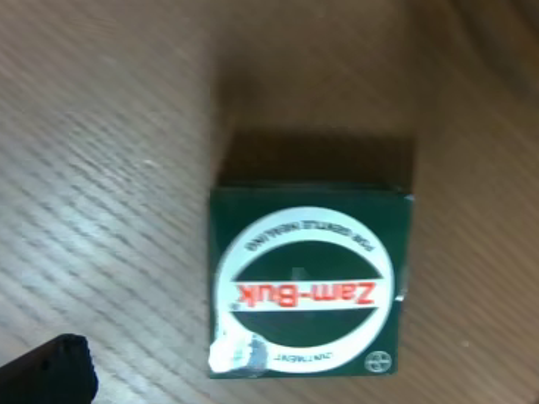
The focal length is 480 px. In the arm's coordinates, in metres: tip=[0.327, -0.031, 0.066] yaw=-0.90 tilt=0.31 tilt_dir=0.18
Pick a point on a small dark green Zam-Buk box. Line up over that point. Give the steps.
Small dark green Zam-Buk box: pixel (309, 240)
Going straight down, the gripper lands at: (279, 271)
Error right in the image ~ 0.008 m
Error up in the image ~ 0.009 m
Image right, in the arm's axes = (cos(yaw), sin(yaw)) = (cos(-0.90), sin(-0.90)) = (0.622, -0.783)
Image up, in the arm's axes = (-sin(yaw), cos(yaw)) = (0.783, 0.622)
Move = error right * image right + error up * image up = 0.008 * (0.622, -0.783) + 0.009 * (0.783, 0.622) = (0.012, -0.001) m
Target = tip + move = (0.327, -0.031) + (0.012, -0.001) = (0.339, -0.032) m
Distance to move = sqrt(0.012**2 + (-0.001)**2) = 0.012 m
Lined up before the move (within 0.02 m)? 0.012 < 0.02, so yes
